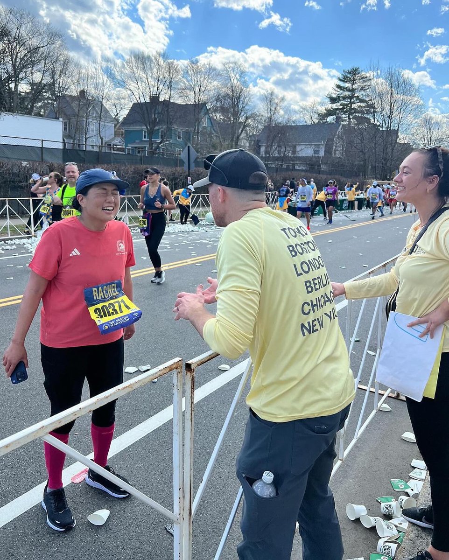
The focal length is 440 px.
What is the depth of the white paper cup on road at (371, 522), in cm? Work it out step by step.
Opposite edges: (360, 516), (381, 520)
Physical size: about 12.0 cm
Apparent size = sqrt((381 - 360)^2 + (520 - 516)^2) = 21 px
Distance = focal length * physical size / apparent size = 440 * 12.0 / 21 = 251.4 cm
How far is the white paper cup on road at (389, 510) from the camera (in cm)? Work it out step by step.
Opposite edges: (380, 509), (400, 509)
Physical size: about 11.7 cm
Apparent size = 400 - 380 = 20 px
Distance = focal length * physical size / apparent size = 440 * 11.7 / 20 = 257.4 cm
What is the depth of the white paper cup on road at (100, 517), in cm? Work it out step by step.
Opposite edges: (89, 522), (109, 511)
Physical size: about 13.0 cm
Apparent size = sqrt((109 - 89)^2 + (522 - 511)^2) = 23 px
Distance = focal length * physical size / apparent size = 440 * 13.0 / 23 = 248.7 cm
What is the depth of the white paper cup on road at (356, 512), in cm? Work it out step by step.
Opposite edges: (345, 511), (367, 511)
Physical size: about 12.2 cm
Apparent size = 367 - 345 = 22 px
Distance = focal length * physical size / apparent size = 440 * 12.2 / 22 = 244.0 cm
